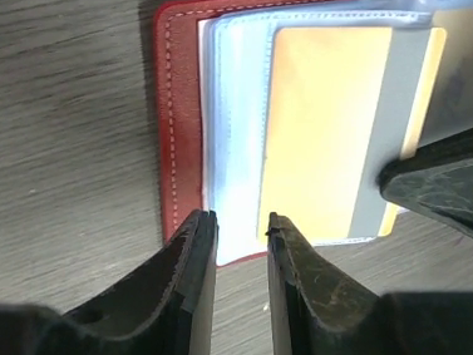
- gripper lateral delta to the red cover at x=177, y=19: Left: 1.6 centimetres
